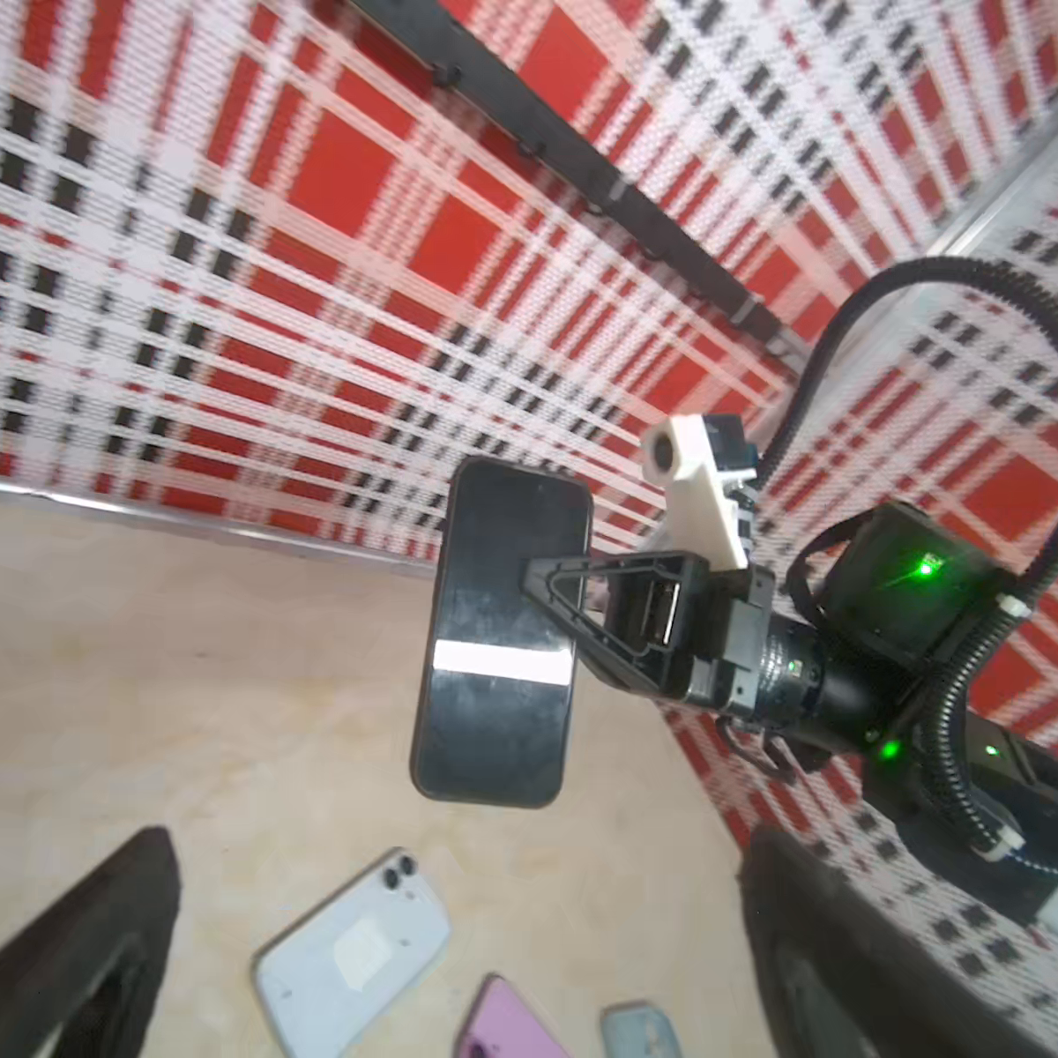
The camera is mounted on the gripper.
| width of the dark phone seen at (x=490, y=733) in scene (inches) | 2.7 |
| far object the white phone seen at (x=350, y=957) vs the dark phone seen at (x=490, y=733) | white phone |
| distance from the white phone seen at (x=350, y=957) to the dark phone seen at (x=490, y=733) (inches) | 9.6 |
